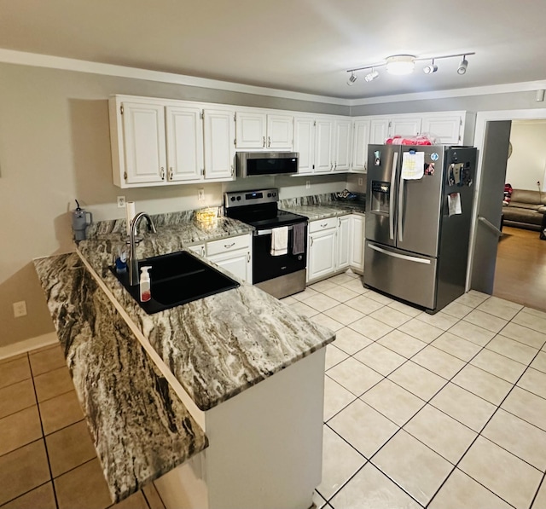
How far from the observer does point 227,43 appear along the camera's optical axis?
2.42 meters

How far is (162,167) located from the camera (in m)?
3.32

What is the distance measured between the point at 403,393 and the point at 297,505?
1.27 m

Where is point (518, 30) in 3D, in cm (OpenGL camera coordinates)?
(137, 126, -206)

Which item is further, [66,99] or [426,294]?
[426,294]

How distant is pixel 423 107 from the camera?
448 centimetres

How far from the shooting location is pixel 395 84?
12.8 feet

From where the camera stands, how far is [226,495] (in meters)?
1.39

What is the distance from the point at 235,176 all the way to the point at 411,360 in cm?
245

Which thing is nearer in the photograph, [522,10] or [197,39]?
[522,10]

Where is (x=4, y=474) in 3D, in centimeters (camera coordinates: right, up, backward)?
(-147, -120, -201)

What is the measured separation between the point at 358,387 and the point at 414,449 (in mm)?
609

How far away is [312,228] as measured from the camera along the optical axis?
14.5ft

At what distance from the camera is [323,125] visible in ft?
15.2

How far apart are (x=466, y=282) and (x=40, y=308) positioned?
179 inches

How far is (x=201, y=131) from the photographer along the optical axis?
3500mm

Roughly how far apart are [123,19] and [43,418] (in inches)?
97.7

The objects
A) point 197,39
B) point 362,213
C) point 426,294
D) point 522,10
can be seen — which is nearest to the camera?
point 522,10

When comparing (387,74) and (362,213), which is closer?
(387,74)

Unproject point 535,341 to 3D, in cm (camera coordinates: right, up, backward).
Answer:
(244, -81, -342)

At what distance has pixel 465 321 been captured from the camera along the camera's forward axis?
381 centimetres

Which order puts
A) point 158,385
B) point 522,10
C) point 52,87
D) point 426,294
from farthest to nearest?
point 426,294 → point 52,87 → point 522,10 → point 158,385

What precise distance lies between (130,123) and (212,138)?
802mm
